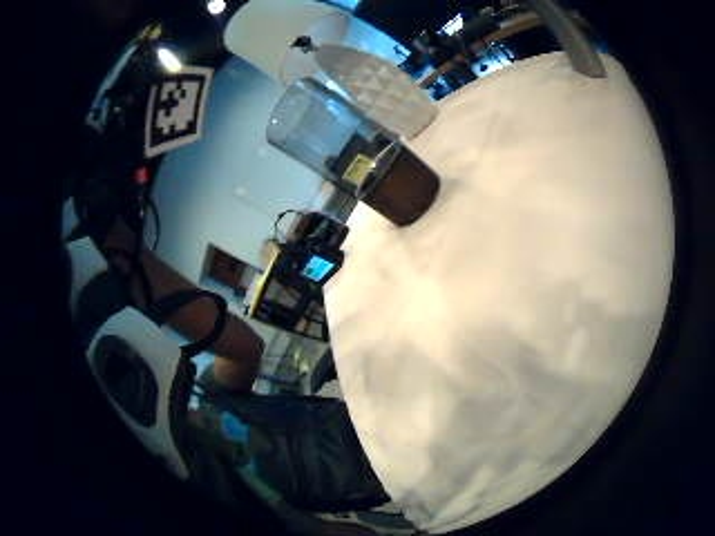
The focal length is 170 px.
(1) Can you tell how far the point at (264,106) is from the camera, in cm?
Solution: 112.2
